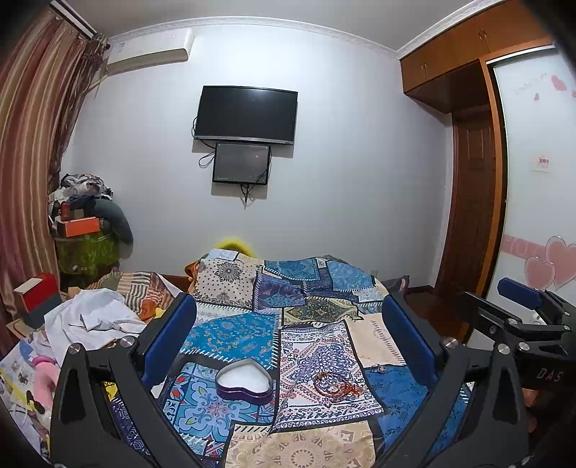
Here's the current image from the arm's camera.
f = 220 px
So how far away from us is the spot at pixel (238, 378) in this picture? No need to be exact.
Roughly 0.33 m.

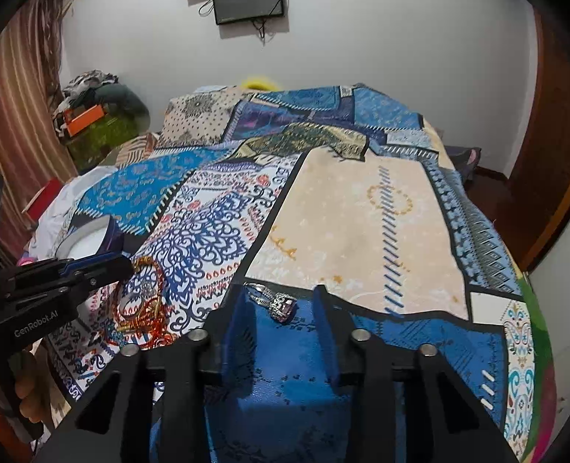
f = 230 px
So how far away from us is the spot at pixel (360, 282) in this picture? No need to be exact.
Roughly 0.15 m.

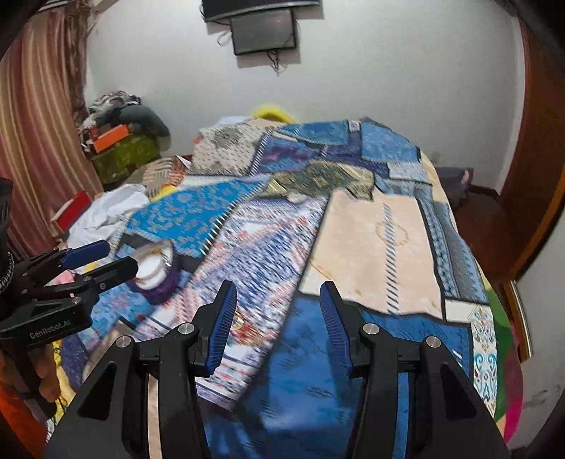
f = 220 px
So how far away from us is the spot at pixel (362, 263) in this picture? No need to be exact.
Roughly 0.25 m.

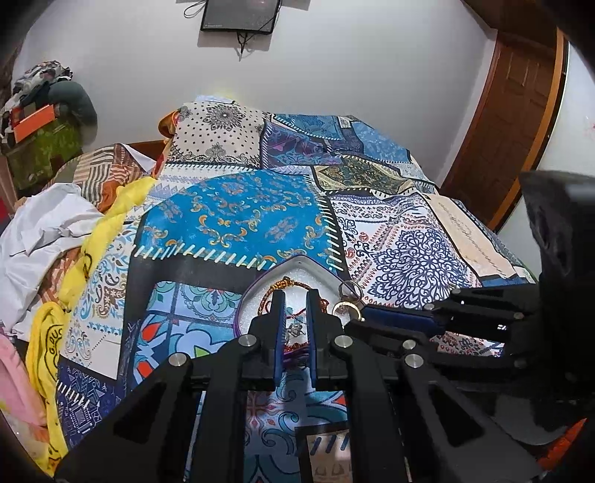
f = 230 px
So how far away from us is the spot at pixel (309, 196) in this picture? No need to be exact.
Roughly 0.33 m.

